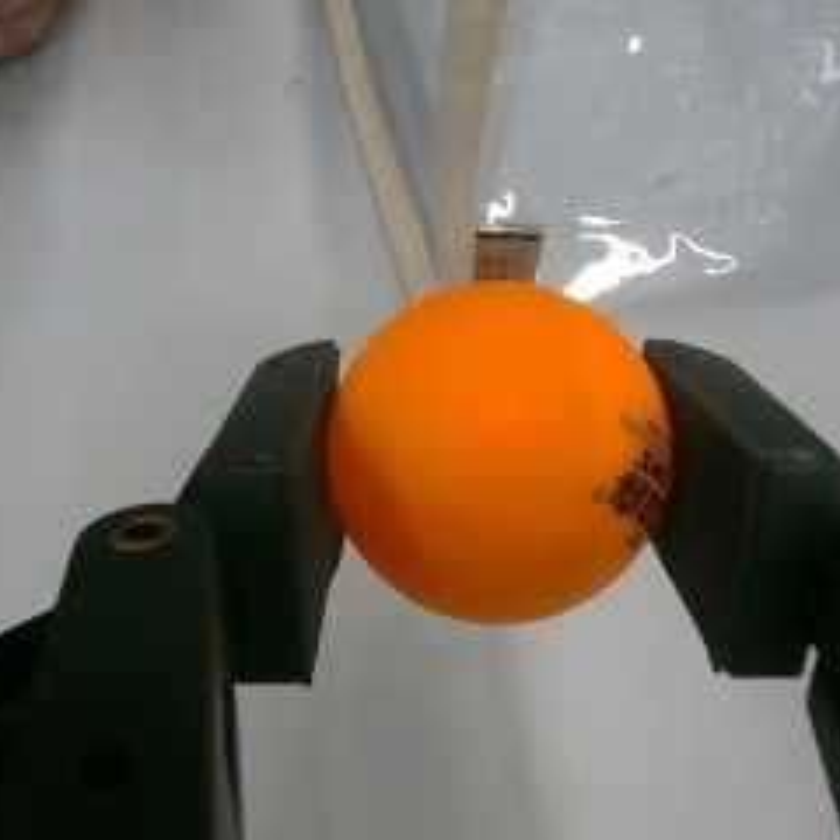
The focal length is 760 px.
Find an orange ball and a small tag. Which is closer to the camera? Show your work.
Orange ball: pixel (495, 421), depth ~ 8.6 cm
Small tag: pixel (505, 246), depth ~ 19.2 cm
Comparison: 8.6 < 19.2
Answer: orange ball
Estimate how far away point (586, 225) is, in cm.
24.8
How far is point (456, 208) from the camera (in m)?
0.175
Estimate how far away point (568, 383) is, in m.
0.088
